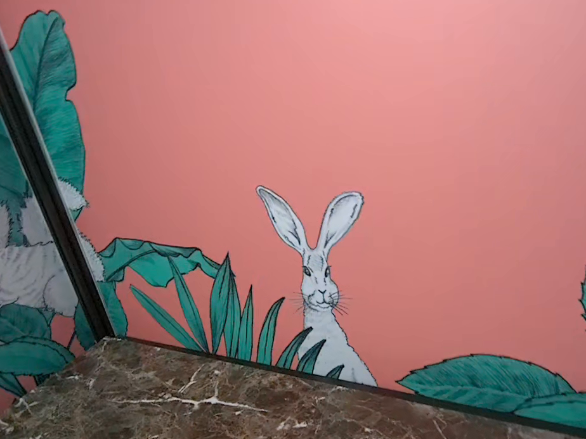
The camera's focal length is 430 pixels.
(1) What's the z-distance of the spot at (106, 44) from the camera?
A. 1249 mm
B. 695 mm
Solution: B
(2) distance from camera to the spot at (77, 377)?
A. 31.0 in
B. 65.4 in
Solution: A
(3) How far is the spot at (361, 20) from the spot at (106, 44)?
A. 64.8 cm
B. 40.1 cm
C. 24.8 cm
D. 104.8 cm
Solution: B
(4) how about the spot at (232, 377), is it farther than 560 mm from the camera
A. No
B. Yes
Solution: B
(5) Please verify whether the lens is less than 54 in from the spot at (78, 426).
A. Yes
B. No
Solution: A
